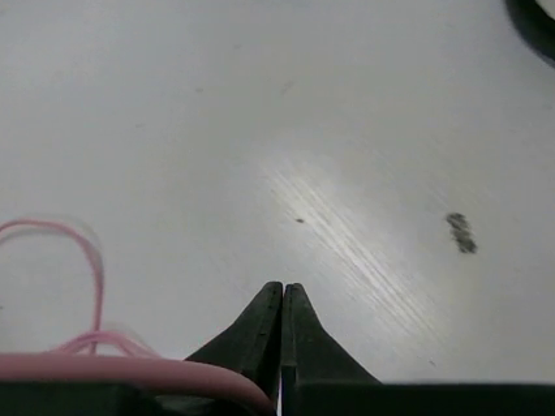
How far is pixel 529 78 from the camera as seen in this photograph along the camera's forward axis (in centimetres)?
33.7

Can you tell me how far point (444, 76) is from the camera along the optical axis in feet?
1.177

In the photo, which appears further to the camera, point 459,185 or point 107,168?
point 107,168

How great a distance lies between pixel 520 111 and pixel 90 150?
0.345 metres

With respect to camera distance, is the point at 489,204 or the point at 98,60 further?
the point at 98,60

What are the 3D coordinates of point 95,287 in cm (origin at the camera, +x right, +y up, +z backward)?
(-14.3, -6.3, -40.6)

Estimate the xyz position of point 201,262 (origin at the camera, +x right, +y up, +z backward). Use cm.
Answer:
(-5.6, -4.1, -38.1)

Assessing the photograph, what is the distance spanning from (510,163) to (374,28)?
0.148 metres

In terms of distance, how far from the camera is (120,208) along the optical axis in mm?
423

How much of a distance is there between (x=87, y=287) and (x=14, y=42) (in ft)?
0.931

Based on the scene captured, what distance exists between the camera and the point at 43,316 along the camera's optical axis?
0.417m

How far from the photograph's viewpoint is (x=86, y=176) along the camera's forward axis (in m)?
0.445

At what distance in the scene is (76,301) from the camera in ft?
1.346

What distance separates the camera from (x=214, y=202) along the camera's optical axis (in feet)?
1.290

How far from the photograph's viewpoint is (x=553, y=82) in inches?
13.01

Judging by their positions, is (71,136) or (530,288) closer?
(530,288)

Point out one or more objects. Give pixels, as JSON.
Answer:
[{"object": "pink cable", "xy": [71, 371]}]

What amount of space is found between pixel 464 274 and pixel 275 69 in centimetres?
21.5
